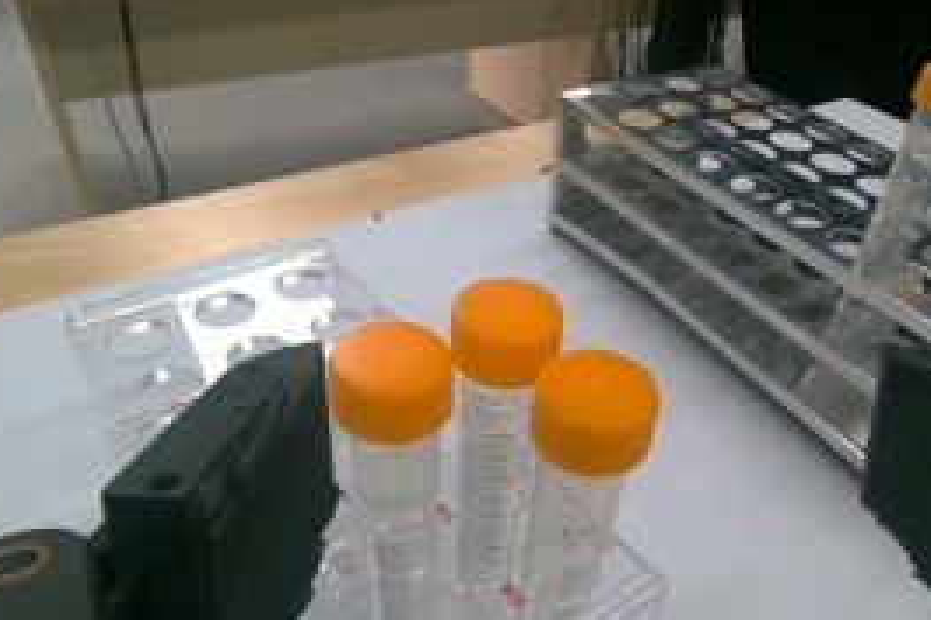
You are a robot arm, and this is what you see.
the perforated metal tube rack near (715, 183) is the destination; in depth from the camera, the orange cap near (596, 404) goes farther
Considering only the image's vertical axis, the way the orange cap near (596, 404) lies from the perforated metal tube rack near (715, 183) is down.
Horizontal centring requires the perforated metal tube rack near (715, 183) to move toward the left.
